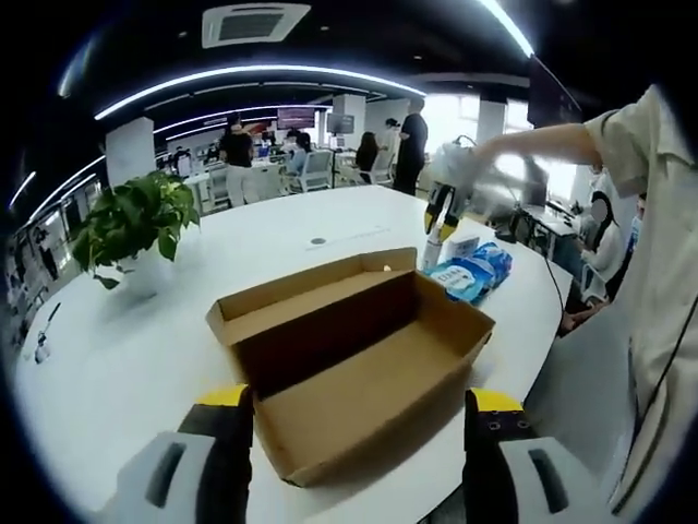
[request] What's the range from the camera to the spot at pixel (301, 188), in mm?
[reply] The depth is 2622 mm.
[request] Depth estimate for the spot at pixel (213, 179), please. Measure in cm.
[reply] Roughly 227 cm.
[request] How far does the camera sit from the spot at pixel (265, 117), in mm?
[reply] 4515 mm or so.
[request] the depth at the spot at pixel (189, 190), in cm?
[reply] That's 43 cm.
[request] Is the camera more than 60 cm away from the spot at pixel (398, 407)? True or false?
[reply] False.
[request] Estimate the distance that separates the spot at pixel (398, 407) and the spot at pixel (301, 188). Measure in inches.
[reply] Roughly 112 in.
